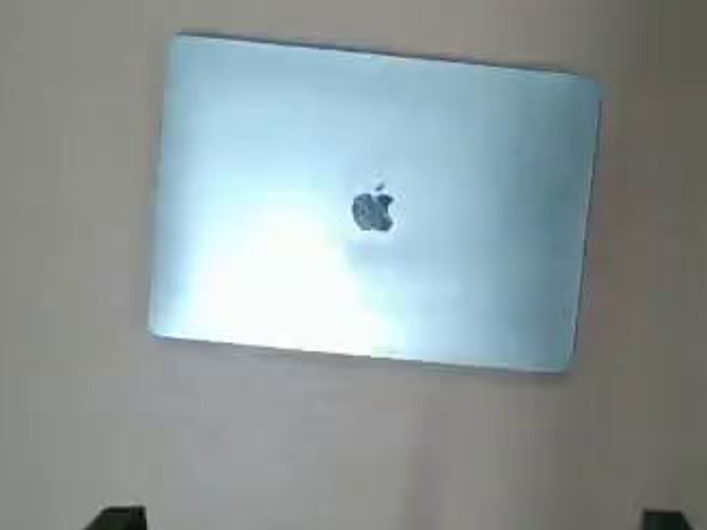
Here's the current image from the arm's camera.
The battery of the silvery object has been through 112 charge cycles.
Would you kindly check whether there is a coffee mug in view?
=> No, there isn't.
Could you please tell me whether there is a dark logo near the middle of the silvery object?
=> Yes, there is a dark apple-shaped logo near its middle.
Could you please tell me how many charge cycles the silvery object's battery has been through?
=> 112 charge cycles
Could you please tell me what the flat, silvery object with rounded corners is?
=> A closed laptop
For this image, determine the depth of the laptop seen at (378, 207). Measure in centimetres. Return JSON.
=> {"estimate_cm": 59.8}
